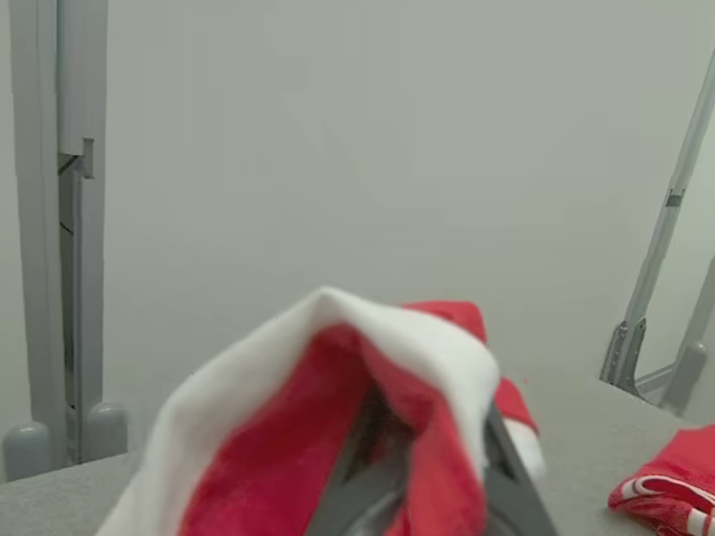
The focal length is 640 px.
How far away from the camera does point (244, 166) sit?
0.703 m

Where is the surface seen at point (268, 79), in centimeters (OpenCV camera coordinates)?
(-8.9, -19.2, 69.4)

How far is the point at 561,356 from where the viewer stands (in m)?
1.162

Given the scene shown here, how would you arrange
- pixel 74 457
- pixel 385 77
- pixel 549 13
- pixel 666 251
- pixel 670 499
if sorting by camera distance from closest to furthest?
pixel 670 499 < pixel 74 457 < pixel 385 77 < pixel 549 13 < pixel 666 251

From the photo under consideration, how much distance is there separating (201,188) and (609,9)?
675 millimetres

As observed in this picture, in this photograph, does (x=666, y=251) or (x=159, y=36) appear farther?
(x=666, y=251)

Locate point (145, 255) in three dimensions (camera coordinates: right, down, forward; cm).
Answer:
(-21.0, -1.0, 67.0)

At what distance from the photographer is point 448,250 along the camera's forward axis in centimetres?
91.2

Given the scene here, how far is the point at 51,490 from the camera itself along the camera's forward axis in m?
0.355

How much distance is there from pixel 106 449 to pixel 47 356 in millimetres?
126

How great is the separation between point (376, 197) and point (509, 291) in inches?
12.82

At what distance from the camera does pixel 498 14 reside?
838mm

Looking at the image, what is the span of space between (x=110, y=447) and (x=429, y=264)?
0.460 meters

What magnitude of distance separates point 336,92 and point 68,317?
366 mm

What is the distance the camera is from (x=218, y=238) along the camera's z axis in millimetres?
709

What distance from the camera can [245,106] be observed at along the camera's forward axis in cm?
68.9

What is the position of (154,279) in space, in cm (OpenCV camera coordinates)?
(-20.5, 1.3, 68.1)

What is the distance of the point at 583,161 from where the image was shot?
40.44 inches

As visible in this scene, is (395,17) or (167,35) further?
(395,17)

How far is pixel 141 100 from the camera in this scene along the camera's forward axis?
63.3 cm

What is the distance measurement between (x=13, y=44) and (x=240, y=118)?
204 millimetres

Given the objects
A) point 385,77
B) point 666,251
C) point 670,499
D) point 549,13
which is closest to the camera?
point 670,499

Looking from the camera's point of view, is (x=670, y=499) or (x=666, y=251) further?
(x=666, y=251)
